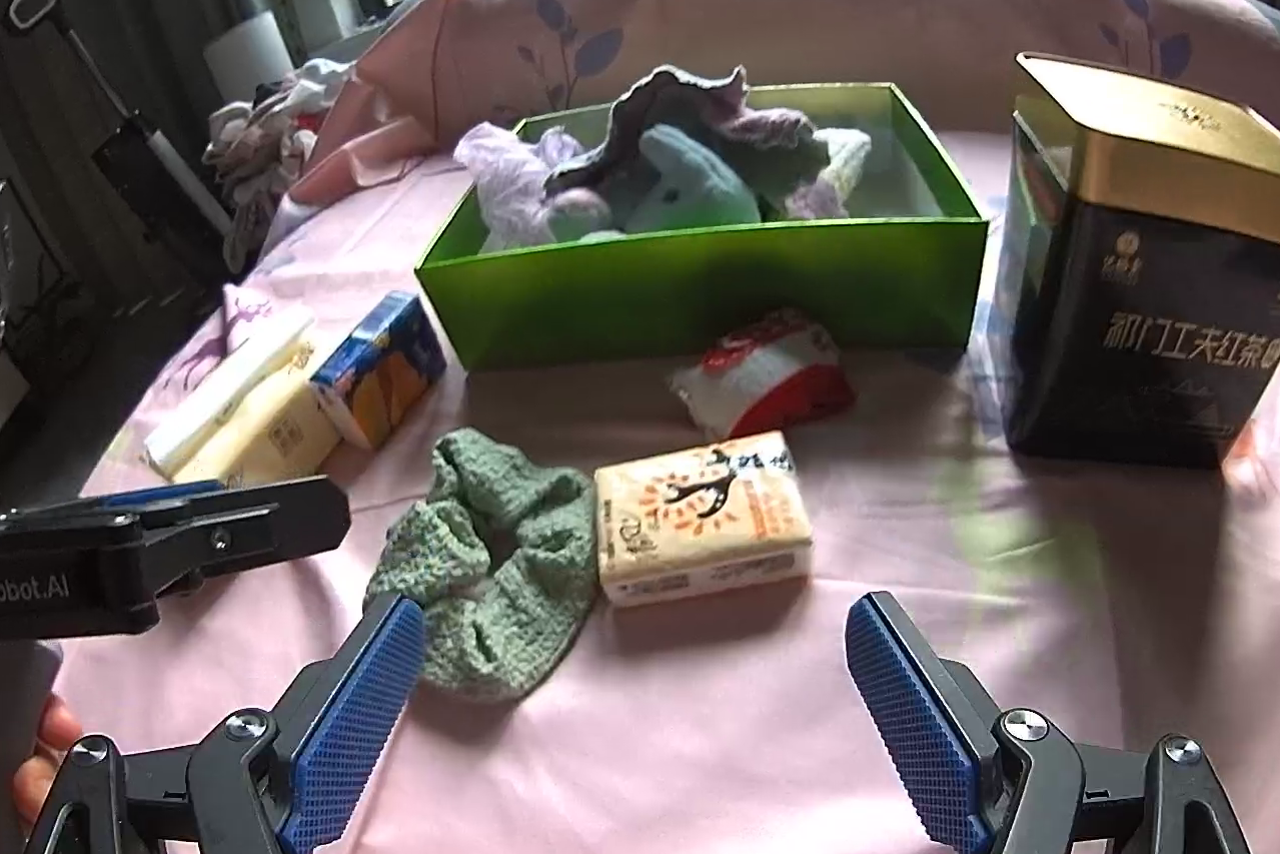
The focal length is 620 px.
**Question:** Looking from the camera, where would a wedge on the blue tissue pack located at (382, 372) stop it from drifting sideways into the teal plush toy, left or right? Answer in JSON.
**Answer:** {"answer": "right"}

**Question:** To shift a digital zoom from framing the small tissue pack located at (703, 523) to framing the large yellow tissue pack located at (242, 417), which horizontal direction must the view pan in the image, left or right? Answer in JSON.
**Answer:** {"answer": "left"}

**Question:** If the photo is flipped horizontally, on which side of the small tissue pack located at (703, 523) would the blue tissue pack located at (382, 372) appear: right or left? Answer in JSON.
**Answer:** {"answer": "right"}

**Question:** Suppose the teal plush toy leans over sideways onto the large yellow tissue pack located at (242, 417). Which side of the teal plush toy should be propped, right or left, camera's view? Answer in JSON.
**Answer:** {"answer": "left"}

